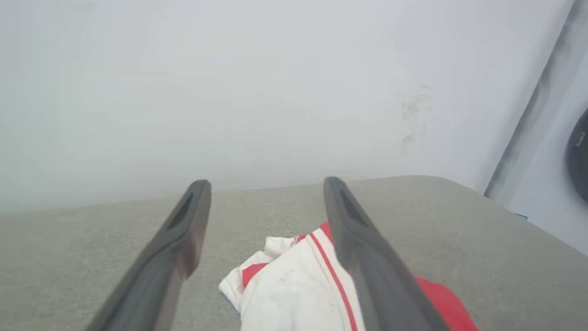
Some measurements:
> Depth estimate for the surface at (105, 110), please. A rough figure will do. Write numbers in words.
forty-eight centimetres
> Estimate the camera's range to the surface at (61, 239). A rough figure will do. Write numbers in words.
thirty centimetres
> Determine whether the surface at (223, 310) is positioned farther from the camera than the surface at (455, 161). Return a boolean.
false
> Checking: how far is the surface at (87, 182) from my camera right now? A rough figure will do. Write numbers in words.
fifty-one centimetres
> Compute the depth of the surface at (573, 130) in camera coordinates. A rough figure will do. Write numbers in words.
ninety-eight centimetres
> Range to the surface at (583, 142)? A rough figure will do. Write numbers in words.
ninety-three centimetres
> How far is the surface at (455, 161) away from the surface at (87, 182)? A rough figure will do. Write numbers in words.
one hundred four centimetres
